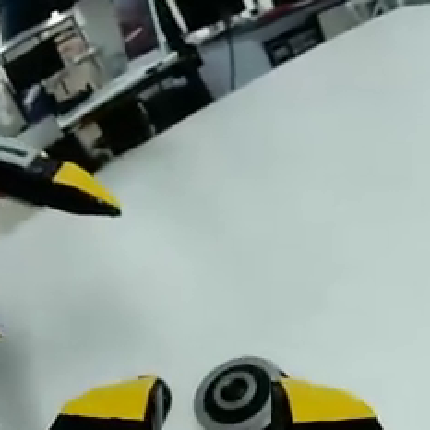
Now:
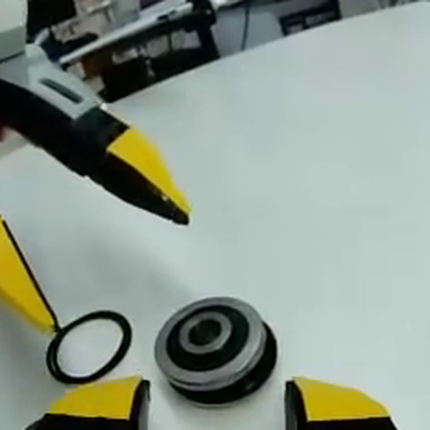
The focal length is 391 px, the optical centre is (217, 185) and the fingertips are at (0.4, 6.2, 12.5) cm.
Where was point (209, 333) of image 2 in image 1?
[238, 390]
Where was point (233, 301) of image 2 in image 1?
[256, 360]
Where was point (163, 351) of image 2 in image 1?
[201, 408]
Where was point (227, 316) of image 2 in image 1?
[252, 374]
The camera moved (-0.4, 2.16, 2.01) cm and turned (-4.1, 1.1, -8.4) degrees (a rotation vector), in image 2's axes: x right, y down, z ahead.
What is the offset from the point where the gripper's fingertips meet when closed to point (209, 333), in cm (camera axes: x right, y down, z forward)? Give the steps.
Same point in image 1: (238, 390)
Lens distortion: too large to triangulate
Depth by eye ≈ 13.6 cm
Right of the camera ≈ -0.3 cm
Down from the camera ≈ 5.4 cm
Offset = (right, down, depth) - fingertips = (-0.3, 5.4, 13.6) - (0.4, 6.2, 12.5) = (-0.7, -0.8, 1.1) cm
If I closed now, would that point be between the fingertips? maybe
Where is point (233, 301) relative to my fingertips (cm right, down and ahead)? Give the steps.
Same point in image 1: (256, 360)
Lens distortion: too large to triangulate
Depth by eye ≈ 14.8 cm
Right of the camera = (x - centre x) · depth / focal length = (233 - 217) · 14.8 / 391 = 0.6 cm
Down from the camera = (y - centre y) · depth / focal length = (301 - 185) · 14.8 / 391 = 4.4 cm
Offset = (right, down, depth) - fingertips = (0.6, 4.4, 14.8) - (0.4, 6.2, 12.5) = (0.2, -1.8, 2.3) cm
If I closed now, would that point be between the fingertips? no
